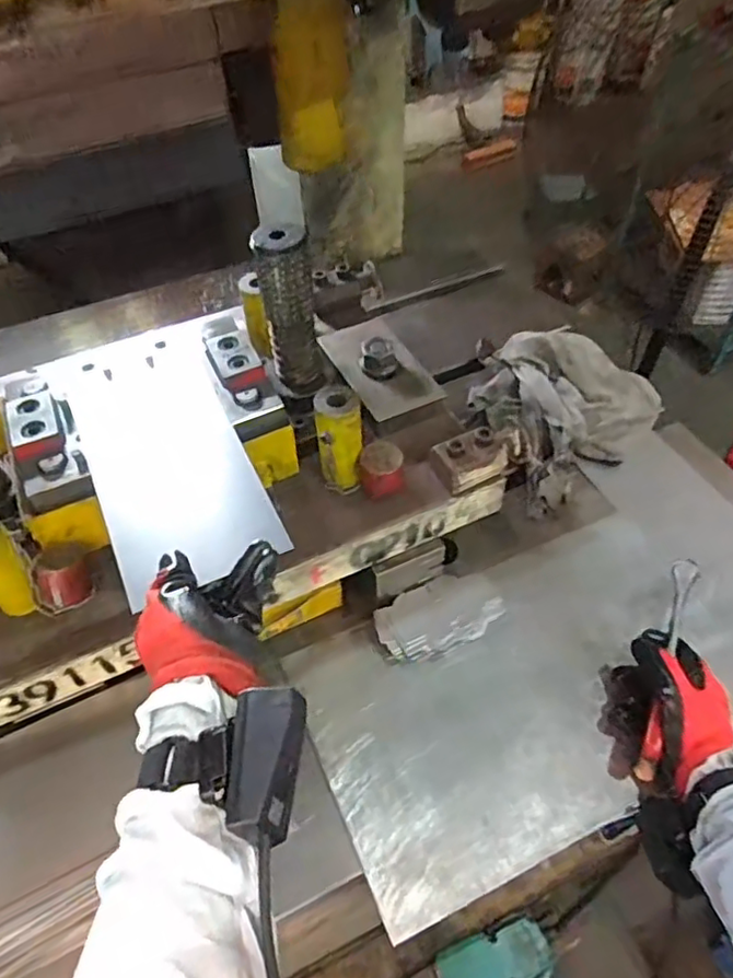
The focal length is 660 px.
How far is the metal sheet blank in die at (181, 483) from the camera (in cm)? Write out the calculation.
Endpoints: (125, 360), (214, 580)
Real size ≈ 19.6 cm
Apparent size = √((214 - 125)² + (580 - 360)²) = 237 px
Distance = focal length · real size / apparent size = 660 · 19.6 / 237 = 54.6 cm
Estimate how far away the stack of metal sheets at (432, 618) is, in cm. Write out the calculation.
Endpoints: (378, 643), (498, 590)
Real size ≈ 13.0 cm
Apparent size = √((498 - 378)² + (643 - 590)²) = 131 px
Distance = focal length · real size / apparent size = 660 · 13.0 / 131 = 65.5 cm
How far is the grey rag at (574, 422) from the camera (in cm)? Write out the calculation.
Endpoints: (478, 341), (569, 496)
Real size ≈ 22.6 cm
Apparent size = √((569 - 478)² + (496 - 341)²) = 180 px
Distance = focal length · real size / apparent size = 660 · 22.6 / 180 = 82.9 cm
